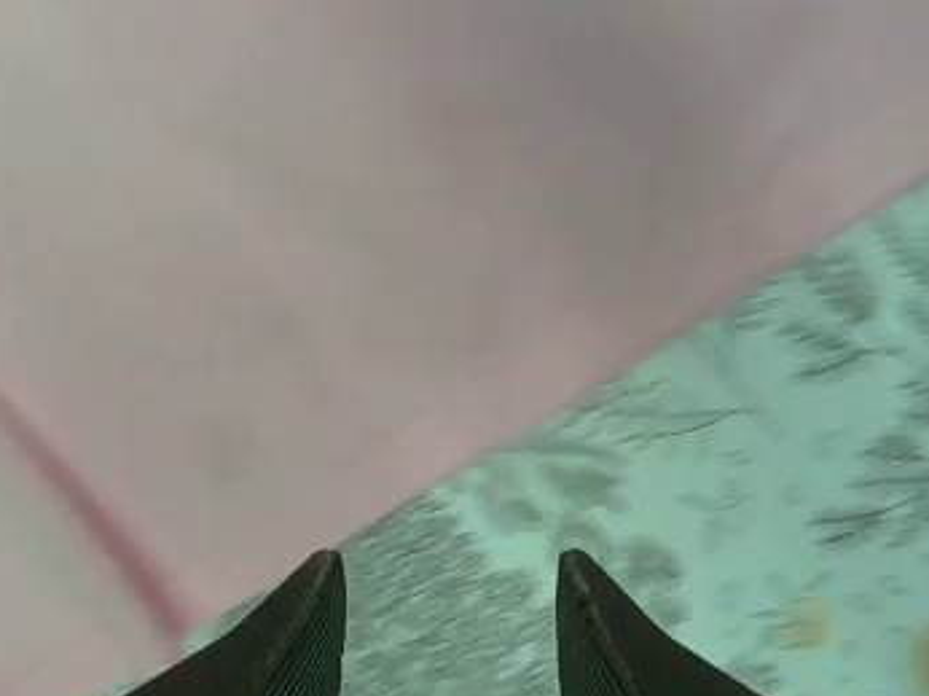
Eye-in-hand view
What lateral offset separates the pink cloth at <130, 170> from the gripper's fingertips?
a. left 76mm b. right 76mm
a. left 76mm

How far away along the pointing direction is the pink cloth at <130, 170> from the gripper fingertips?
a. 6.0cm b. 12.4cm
b. 12.4cm

